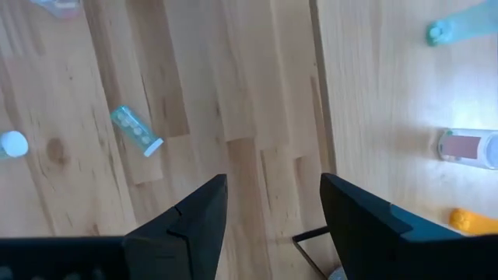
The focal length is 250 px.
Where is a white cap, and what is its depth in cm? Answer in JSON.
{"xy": [12, 139], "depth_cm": 25.9}
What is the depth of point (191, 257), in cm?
6.2
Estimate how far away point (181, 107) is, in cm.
31.9
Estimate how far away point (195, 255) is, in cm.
6.5
